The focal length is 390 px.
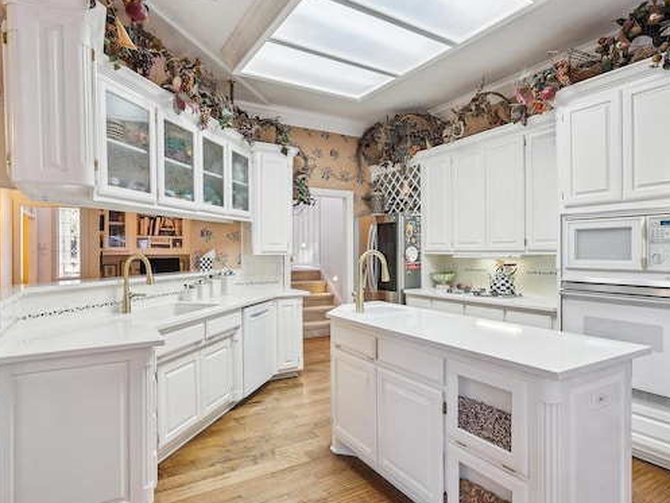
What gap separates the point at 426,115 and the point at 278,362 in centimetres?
331

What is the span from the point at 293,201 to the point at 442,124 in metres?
2.03

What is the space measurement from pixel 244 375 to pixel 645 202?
308 centimetres

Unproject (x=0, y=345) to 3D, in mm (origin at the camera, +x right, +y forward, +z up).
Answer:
(-1463, 1696, -412)

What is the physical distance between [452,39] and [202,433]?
338 cm

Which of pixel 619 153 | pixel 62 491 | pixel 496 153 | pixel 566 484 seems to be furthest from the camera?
pixel 496 153

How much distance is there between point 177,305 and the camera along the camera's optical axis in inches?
122

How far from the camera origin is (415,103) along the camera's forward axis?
456 cm

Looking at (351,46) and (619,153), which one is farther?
(351,46)

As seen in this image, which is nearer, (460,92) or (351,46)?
(351,46)

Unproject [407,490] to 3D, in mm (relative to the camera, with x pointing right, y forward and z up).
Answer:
(352, 1918, -1160)

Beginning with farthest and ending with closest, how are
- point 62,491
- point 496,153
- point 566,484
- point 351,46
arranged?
point 496,153, point 351,46, point 62,491, point 566,484

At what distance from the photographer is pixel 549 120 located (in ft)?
10.6

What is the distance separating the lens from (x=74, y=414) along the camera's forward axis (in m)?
1.70

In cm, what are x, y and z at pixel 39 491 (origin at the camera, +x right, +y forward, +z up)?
(-125, 165, -102)

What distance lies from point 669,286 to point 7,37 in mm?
3643

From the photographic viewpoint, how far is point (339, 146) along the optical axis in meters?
5.24

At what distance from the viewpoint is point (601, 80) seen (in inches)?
101

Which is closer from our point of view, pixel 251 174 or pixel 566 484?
pixel 566 484

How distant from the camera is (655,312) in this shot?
237 centimetres

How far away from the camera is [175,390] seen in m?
2.42

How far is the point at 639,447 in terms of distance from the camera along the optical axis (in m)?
2.45

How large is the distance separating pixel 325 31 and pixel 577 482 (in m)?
2.89
